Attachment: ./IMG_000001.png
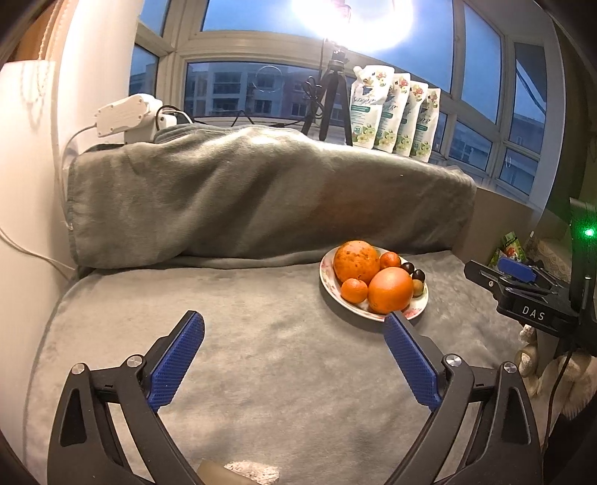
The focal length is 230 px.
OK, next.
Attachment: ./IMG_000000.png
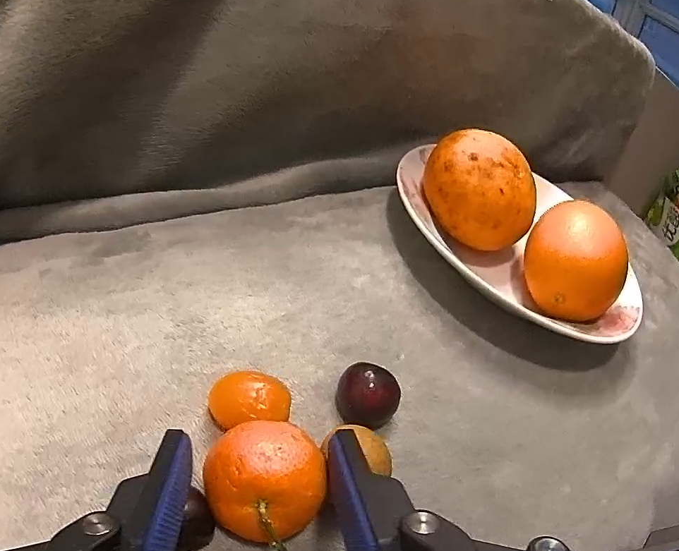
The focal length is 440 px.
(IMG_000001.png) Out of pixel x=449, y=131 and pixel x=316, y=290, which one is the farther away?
pixel x=449, y=131
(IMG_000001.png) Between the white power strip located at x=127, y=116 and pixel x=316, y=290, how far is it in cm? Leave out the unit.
38.8
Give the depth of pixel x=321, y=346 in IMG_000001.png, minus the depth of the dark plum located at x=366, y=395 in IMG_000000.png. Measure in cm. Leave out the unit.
10.8
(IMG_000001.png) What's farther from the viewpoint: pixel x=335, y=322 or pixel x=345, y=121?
pixel x=345, y=121
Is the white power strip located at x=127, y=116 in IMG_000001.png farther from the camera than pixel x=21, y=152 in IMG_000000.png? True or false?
True.
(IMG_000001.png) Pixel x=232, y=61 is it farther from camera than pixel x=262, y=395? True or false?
True.
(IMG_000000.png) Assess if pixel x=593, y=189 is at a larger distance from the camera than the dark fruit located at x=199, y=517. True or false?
True.
